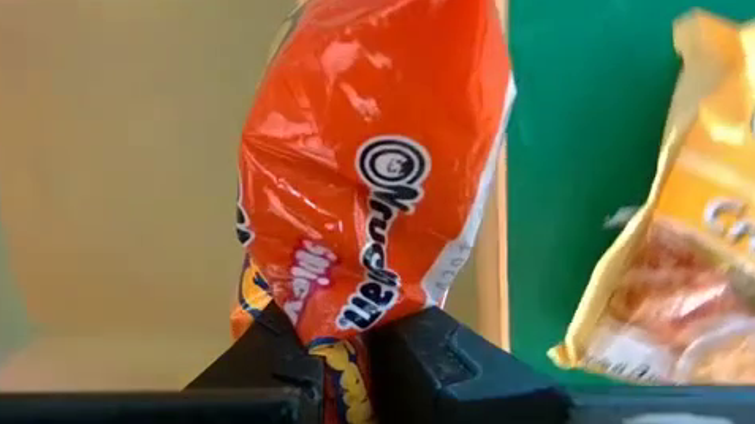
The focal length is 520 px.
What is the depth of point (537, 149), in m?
0.189
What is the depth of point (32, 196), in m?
0.264
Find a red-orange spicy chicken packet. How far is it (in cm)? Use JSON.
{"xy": [377, 121], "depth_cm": 7.2}
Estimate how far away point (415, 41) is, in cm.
7.0
